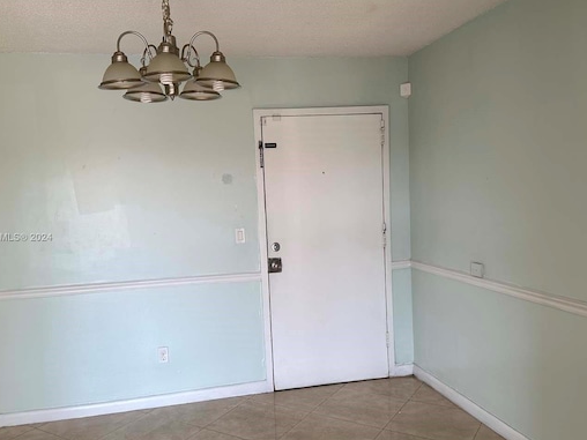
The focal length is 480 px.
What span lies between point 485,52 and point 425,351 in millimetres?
2110

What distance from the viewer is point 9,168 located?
3043 millimetres

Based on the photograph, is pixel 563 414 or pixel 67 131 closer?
pixel 563 414

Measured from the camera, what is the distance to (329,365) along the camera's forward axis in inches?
143

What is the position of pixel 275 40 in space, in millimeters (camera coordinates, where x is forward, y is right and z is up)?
(3080, -116, 1135)

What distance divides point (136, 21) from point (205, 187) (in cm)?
115

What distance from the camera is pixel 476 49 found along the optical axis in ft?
9.50

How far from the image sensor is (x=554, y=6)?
2.32m

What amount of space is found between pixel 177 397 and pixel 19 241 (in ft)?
4.98

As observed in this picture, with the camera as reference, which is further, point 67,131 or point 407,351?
point 407,351

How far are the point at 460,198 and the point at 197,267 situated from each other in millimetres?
1832

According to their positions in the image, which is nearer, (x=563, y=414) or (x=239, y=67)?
(x=563, y=414)

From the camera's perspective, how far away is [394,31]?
304 cm

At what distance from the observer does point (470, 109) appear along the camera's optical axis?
298 cm

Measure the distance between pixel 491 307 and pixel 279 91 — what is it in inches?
79.5

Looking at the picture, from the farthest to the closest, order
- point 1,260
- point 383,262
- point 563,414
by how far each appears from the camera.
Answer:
point 383,262
point 1,260
point 563,414

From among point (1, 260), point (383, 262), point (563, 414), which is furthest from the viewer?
point (383, 262)

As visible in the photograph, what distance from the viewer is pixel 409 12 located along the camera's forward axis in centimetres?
270

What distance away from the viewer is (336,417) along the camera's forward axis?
3.10m

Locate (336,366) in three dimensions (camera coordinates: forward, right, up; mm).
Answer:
(3641, 330, -1125)

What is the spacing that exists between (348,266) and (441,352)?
0.90 meters

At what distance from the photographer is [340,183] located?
3585mm

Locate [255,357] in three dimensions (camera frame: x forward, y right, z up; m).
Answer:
(3.49, -0.28, -1.02)
